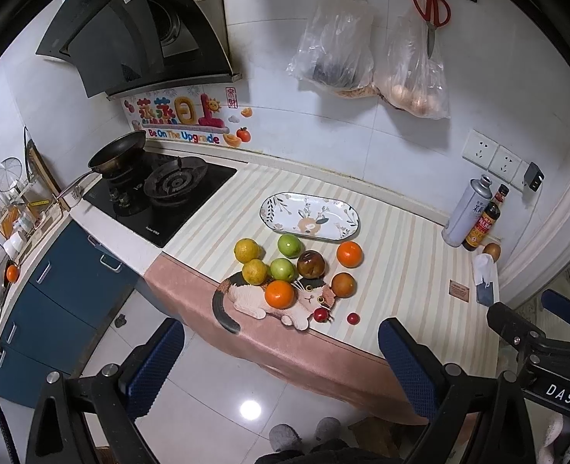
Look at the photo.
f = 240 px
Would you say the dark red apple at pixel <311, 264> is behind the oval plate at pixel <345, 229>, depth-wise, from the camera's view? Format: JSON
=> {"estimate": false}
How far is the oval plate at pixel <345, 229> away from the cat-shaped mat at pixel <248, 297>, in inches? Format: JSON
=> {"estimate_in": 12.5}
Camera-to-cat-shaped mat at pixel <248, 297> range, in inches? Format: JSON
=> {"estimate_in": 20.8}
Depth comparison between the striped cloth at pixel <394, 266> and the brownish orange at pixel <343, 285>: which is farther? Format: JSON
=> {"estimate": "striped cloth"}
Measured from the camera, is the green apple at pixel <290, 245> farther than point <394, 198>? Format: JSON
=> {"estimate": false}
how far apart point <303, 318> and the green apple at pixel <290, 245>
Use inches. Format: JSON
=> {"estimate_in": 6.8}
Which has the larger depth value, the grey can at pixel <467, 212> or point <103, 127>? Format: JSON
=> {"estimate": "point <103, 127>"}
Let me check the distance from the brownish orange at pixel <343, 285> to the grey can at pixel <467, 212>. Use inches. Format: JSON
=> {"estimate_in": 16.4}
